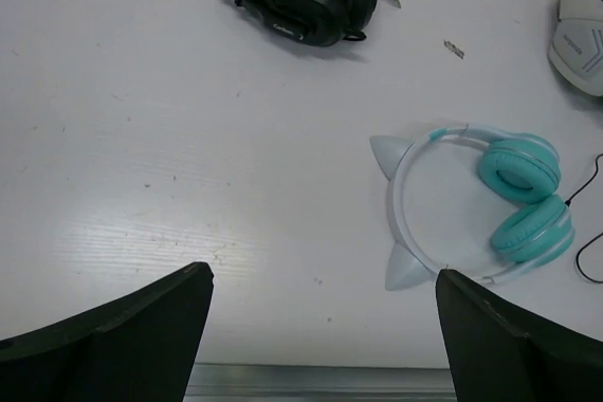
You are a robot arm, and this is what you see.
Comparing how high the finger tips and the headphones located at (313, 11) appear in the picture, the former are lower.
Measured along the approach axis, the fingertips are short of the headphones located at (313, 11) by 0.342 m.
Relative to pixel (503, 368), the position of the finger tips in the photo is higher.
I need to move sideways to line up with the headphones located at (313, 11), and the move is 0.022 m to the left.
